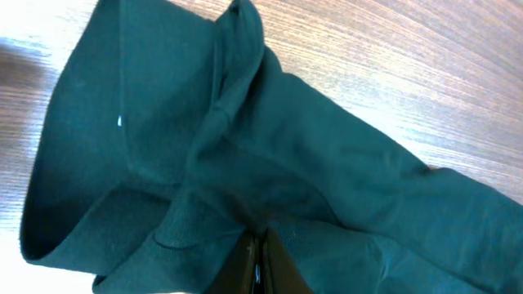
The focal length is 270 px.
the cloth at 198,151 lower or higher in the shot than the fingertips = higher
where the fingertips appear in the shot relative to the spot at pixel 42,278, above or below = above
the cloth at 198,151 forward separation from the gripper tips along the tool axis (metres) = 0.106
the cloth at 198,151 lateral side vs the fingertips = left
